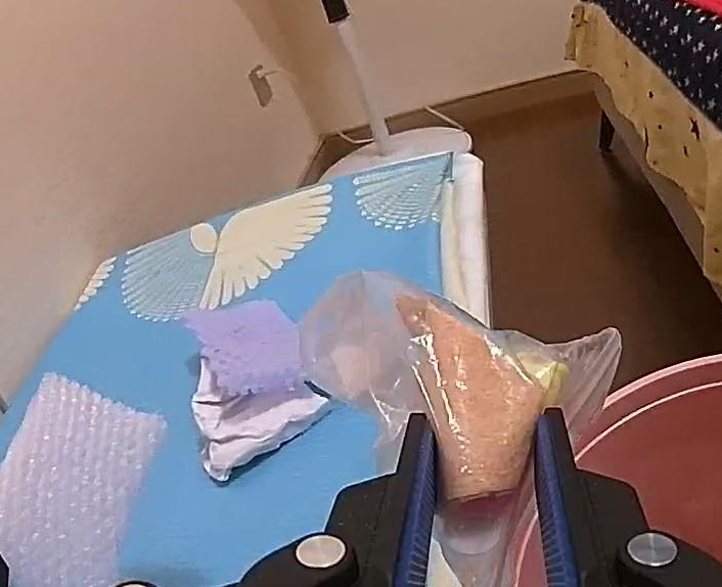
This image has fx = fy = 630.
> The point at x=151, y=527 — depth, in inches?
14.3 in
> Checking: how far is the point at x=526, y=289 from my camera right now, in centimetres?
102.5 cm
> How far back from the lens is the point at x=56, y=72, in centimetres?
72.4 cm
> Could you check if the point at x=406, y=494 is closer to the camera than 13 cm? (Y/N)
Y
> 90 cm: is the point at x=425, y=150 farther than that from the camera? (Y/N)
Y
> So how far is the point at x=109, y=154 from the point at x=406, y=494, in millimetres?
845 mm
